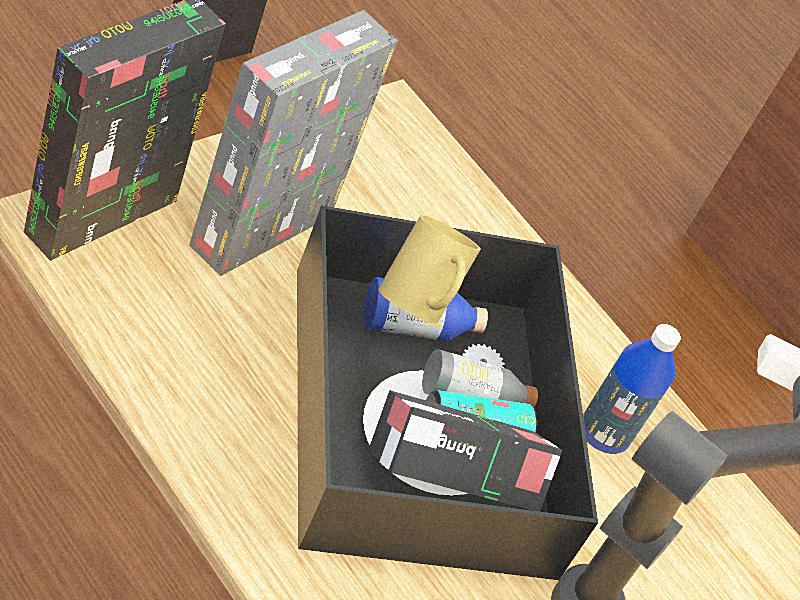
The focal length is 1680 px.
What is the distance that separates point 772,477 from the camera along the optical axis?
329.6 cm

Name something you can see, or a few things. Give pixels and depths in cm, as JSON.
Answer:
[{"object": "box", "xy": [290, 139], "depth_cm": 190.1}, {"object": "mug", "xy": [429, 269], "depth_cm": 191.3}]

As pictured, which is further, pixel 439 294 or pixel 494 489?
pixel 439 294

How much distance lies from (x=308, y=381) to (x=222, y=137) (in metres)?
0.293

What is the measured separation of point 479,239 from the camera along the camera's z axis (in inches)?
79.97

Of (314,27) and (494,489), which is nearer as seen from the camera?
(494,489)

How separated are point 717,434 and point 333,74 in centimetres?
60.4

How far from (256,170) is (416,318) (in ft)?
0.888

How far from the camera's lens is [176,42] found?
182.6 cm

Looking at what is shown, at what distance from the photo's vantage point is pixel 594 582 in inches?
70.79

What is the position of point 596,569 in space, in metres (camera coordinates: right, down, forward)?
(0.209, 0.287, 1.789)

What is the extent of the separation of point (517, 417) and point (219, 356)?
0.352 m

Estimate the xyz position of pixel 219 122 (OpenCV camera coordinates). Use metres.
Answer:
(-0.375, -0.368, 3.488)

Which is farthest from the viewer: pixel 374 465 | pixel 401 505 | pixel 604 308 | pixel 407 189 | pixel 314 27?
pixel 314 27

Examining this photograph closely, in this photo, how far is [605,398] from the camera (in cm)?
197.5

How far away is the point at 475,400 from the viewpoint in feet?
6.221

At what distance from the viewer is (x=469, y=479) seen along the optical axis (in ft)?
5.888

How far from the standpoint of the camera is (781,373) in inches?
78.86
